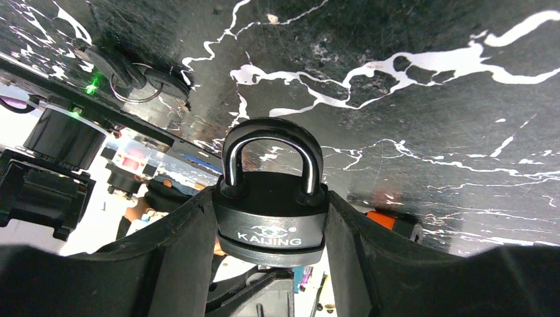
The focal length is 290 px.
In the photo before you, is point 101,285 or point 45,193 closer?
point 101,285

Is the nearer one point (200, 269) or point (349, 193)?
point (200, 269)

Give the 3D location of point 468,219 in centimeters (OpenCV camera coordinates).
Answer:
(13.0, 3.9, 19.0)

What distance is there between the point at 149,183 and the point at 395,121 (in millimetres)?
1224

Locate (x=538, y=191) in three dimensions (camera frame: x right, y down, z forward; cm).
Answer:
(11.0, 1.3, 11.8)

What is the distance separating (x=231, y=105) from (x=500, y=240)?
0.709 ft

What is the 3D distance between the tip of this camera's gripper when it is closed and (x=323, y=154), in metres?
0.05

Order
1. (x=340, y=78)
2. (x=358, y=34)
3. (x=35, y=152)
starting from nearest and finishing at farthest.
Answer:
(x=358, y=34) → (x=340, y=78) → (x=35, y=152)

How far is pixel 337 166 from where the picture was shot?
0.19 meters

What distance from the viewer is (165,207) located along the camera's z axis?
3.886 feet

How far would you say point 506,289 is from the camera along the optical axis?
0.04 m

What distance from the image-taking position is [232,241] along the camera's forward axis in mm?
144

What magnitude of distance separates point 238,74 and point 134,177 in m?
1.04

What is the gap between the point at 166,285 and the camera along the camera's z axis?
74 millimetres

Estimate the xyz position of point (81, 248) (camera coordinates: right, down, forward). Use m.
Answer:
(-0.690, 0.312, 1.007)

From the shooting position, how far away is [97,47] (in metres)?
0.13

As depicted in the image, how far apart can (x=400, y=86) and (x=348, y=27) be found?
2.7 centimetres

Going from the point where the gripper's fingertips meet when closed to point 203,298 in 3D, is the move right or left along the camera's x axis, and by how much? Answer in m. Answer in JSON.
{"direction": "left", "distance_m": 0.026}

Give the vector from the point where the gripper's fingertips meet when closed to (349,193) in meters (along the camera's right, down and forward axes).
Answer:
(0.065, 0.009, 0.092)

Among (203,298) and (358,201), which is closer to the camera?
(203,298)

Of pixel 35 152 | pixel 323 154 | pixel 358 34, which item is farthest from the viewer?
pixel 35 152

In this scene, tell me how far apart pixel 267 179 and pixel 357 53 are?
0.08 metres

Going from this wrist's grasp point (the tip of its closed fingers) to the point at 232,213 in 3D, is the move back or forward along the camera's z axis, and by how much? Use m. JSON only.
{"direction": "back", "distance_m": 0.019}

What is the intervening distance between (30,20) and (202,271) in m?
0.15

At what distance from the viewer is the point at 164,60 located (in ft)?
0.43

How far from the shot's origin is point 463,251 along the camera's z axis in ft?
0.98

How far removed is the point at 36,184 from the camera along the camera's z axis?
0.25 metres
